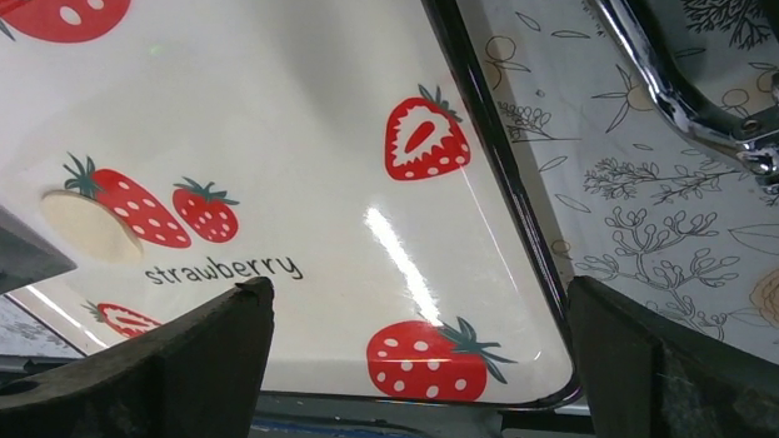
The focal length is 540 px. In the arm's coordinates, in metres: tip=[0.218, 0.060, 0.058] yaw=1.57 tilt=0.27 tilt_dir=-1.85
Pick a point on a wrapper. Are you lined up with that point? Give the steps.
Wrapper: pixel (89, 228)
Where the gripper would land: (461, 166)
Error right in the picture ≈ -0.198 m
Error up in the picture ≈ -0.084 m
Picture right, in the arm's axes = (cos(yaw), sin(yaw)) = (cos(1.57), sin(1.57)) = (0.001, 1.000)
Picture up, in the arm's axes = (-sin(yaw), cos(yaw)) = (-1.000, 0.001)
Move = error right * picture right + error up * picture up = -0.198 * (0.001, 1.000) + (-0.084) * (-1.000, 0.001) = (0.084, -0.198) m
New position = tip + move = (0.218, 0.060) + (0.084, -0.198) = (0.302, -0.138) m
Distance to move = sqrt(0.084^2 + (-0.198)^2) = 0.215 m
Lined up (within 0.02 m)? 0.215 >= 0.02, so no
